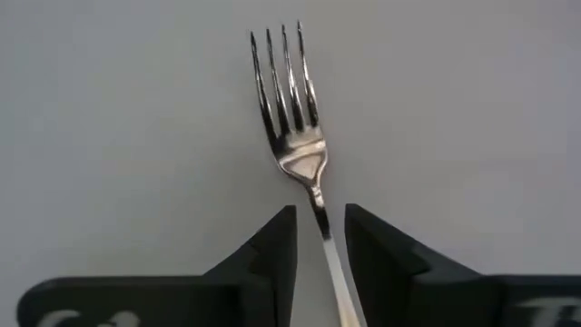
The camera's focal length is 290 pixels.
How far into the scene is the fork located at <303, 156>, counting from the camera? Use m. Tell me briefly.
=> Maybe 0.106 m.
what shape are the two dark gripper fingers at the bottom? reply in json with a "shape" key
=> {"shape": "angular and tapering towards the tips"}
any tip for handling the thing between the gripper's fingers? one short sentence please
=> hold it by the slim handle and keep clear of the pointed tines.
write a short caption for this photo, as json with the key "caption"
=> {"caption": "a shiny metal fork on a plain grey surface"}
